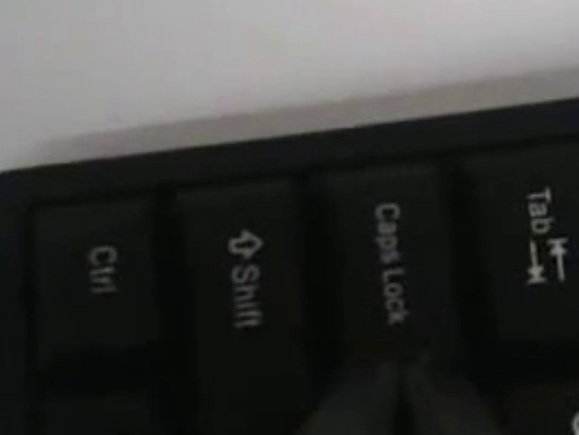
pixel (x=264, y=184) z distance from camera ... 5.6 inches.
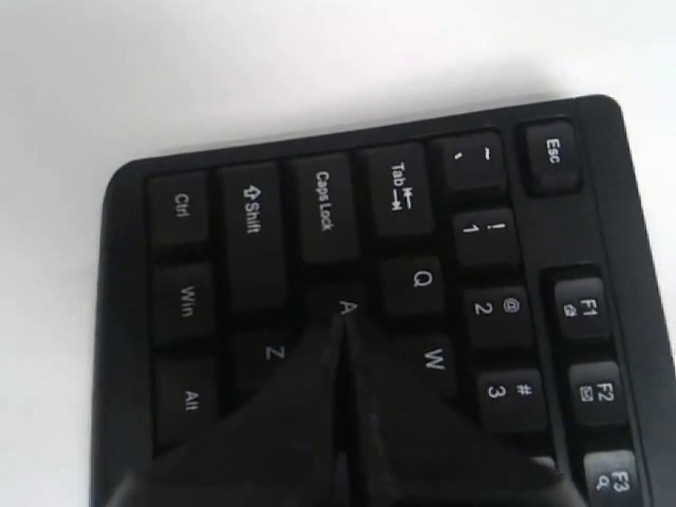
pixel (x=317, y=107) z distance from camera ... 6.0 inches.
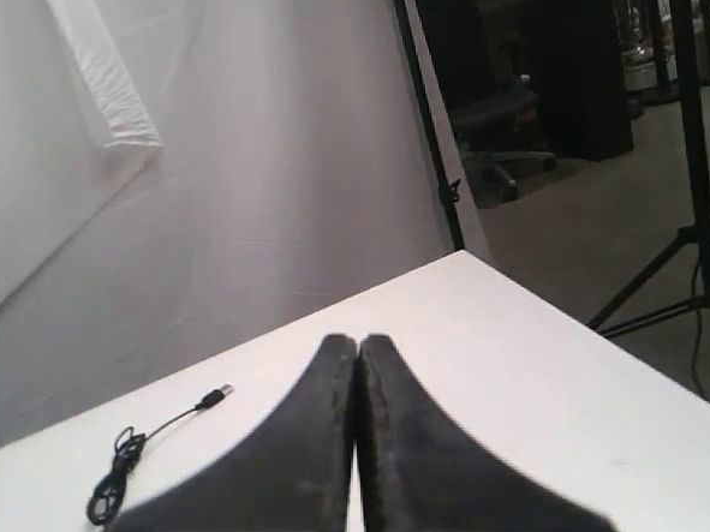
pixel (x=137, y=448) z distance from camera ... 21.2 inches.
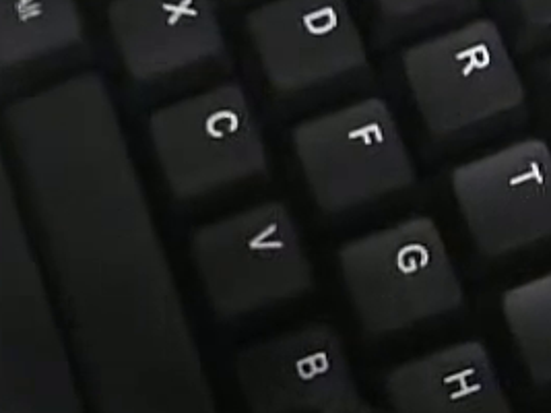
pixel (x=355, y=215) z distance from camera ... 5.7 inches.
